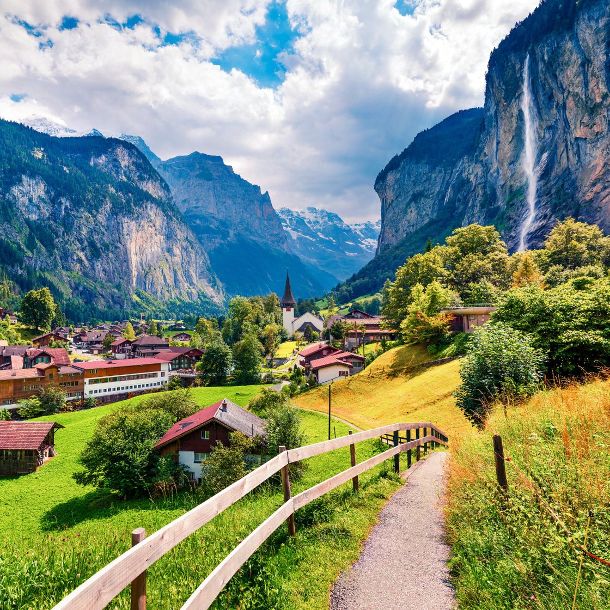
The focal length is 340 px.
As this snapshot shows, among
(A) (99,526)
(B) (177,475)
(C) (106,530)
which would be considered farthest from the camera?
(B) (177,475)

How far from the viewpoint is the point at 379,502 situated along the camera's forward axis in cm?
773

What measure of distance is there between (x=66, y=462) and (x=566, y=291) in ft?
161

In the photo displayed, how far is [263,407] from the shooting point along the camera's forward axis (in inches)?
1718

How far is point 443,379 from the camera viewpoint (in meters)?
35.0

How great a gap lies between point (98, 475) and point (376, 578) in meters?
29.5

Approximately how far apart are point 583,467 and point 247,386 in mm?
63414

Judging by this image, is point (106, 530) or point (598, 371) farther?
point (598, 371)

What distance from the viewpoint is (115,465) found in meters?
25.4

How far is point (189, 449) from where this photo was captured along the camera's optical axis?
89.9ft

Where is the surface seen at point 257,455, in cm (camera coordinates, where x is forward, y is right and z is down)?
(2439, -341, 1073)

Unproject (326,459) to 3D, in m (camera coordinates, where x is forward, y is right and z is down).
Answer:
(23.61, 1.49, 10.69)

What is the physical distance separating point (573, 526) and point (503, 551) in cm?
88

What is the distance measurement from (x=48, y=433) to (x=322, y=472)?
37.1 m

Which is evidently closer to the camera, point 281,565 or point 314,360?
point 281,565

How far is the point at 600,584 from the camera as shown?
317cm

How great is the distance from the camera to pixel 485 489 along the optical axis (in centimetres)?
564

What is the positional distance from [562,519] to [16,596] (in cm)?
622

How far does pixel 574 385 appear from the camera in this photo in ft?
40.8

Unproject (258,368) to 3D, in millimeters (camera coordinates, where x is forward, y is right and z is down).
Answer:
(71188, -9606, 13244)

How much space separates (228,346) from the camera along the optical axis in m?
77.5

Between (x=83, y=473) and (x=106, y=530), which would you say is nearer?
(x=106, y=530)

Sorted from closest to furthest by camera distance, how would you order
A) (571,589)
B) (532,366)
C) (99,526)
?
(571,589), (532,366), (99,526)
